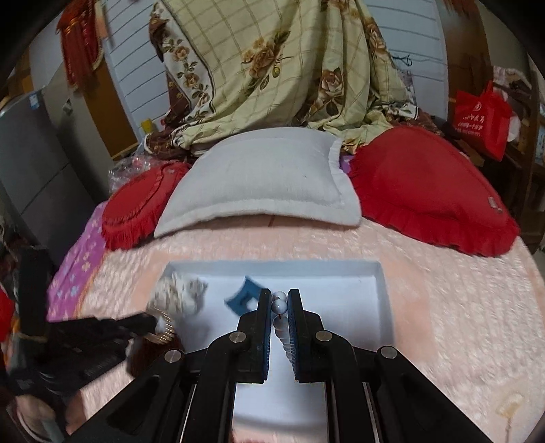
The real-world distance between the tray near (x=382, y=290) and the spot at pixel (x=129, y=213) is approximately 54.9 centimetres.
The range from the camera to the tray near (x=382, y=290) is 23.3 centimetres.
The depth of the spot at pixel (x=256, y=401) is 18.8 centimetres.
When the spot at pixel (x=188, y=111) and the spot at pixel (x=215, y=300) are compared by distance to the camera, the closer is the spot at pixel (x=215, y=300).
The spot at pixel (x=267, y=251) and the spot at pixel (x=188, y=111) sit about 85.3 centimetres from each other.
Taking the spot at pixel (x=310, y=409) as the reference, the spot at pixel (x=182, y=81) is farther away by 47.6 centimetres.
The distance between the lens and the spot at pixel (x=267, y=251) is 34.3 centimetres.
